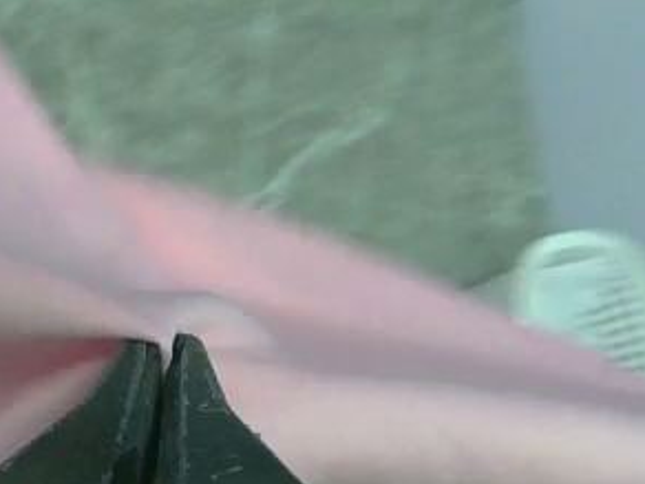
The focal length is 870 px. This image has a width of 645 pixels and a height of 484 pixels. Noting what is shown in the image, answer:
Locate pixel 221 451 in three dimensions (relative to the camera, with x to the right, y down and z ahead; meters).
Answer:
(-0.011, 0.022, 0.091)

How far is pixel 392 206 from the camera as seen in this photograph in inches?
26.29

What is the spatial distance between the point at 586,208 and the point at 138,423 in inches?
32.19

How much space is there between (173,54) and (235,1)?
0.08 meters

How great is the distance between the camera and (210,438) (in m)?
0.10

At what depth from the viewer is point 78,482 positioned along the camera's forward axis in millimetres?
80

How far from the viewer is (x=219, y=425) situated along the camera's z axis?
10.0 cm

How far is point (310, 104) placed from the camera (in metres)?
0.62

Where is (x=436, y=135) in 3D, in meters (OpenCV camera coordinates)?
(0.092, -0.088, 0.741)

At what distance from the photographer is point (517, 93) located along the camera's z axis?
877mm

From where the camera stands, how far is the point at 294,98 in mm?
612

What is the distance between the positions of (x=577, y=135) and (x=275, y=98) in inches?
15.77

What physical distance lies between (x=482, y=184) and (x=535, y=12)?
252 mm

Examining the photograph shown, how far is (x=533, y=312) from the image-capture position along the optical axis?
64.2 cm

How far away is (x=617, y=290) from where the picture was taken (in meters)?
0.76

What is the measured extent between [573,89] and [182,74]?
0.49 m

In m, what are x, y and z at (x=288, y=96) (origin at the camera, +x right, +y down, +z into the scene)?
(-0.025, -0.101, 0.606)
